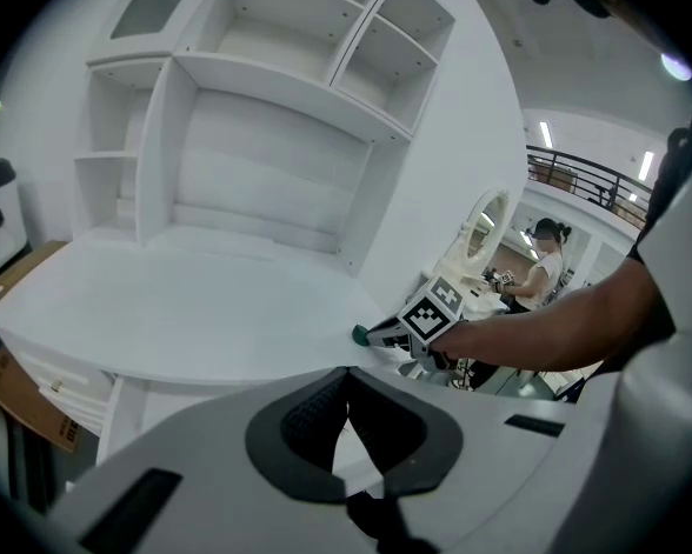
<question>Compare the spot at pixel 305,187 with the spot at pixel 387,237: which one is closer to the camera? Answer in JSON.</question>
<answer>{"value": "spot at pixel 305,187"}</answer>
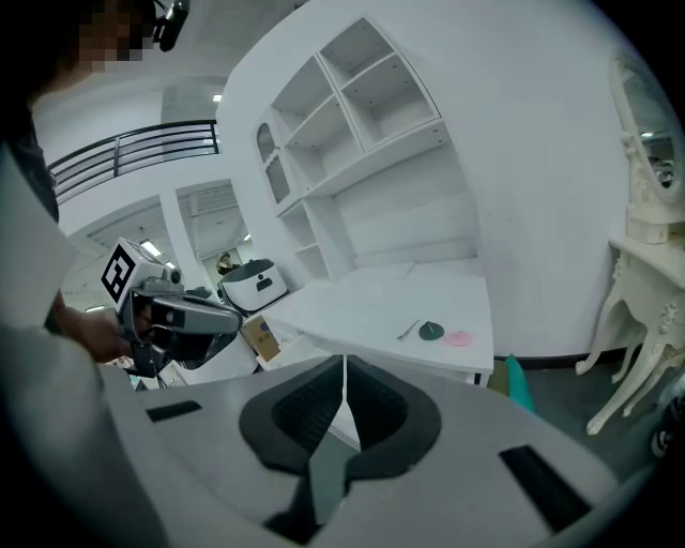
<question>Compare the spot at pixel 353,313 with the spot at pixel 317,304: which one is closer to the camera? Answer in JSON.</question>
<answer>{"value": "spot at pixel 353,313"}</answer>
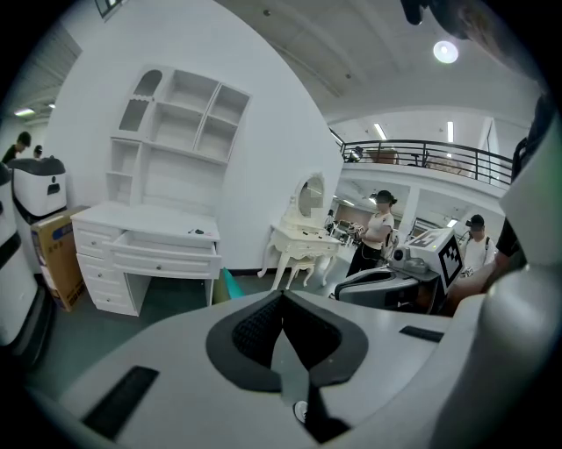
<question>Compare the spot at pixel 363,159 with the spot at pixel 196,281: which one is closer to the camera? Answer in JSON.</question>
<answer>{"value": "spot at pixel 196,281"}</answer>
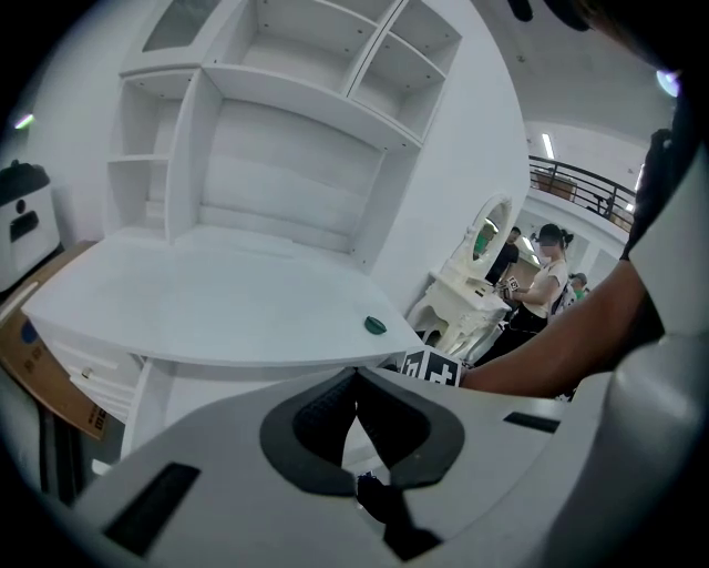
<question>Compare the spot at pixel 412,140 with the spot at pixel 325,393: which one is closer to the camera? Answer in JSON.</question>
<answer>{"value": "spot at pixel 325,393"}</answer>
